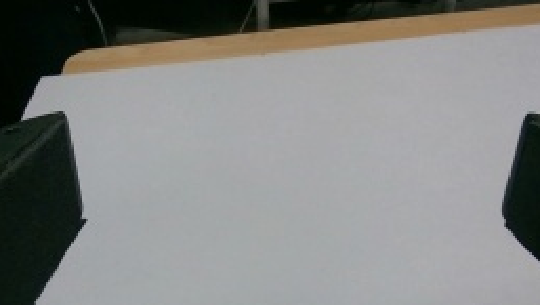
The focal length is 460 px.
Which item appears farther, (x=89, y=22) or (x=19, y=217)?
(x=89, y=22)

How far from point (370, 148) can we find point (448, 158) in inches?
1.93

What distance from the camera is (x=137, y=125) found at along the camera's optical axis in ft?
1.09

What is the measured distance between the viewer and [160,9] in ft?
6.59

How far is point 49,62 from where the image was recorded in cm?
135.2

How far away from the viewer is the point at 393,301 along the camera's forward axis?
0.21 meters

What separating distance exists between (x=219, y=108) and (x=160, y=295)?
0.562ft

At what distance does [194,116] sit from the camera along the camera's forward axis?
1.119 feet

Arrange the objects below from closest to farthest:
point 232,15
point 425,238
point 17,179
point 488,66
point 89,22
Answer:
1. point 17,179
2. point 425,238
3. point 488,66
4. point 89,22
5. point 232,15

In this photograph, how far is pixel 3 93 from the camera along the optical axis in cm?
125.6

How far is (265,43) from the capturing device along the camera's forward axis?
1.574ft

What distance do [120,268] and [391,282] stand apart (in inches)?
5.27

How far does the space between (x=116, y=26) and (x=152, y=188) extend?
76.14 inches

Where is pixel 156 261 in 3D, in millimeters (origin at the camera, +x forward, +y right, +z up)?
(231, -58, -56)

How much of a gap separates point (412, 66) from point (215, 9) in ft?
5.88

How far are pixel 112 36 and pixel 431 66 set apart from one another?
1828mm

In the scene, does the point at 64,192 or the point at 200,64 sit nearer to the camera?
the point at 64,192

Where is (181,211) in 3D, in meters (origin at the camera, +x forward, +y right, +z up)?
(0.261, -0.051, -0.034)

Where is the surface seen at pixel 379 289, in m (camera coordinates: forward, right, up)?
(0.216, 0.051, -0.064)

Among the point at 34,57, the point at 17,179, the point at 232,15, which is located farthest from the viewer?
the point at 232,15

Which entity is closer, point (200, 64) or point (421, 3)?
point (200, 64)

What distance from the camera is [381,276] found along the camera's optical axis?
0.727 feet

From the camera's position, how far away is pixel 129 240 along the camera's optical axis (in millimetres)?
243
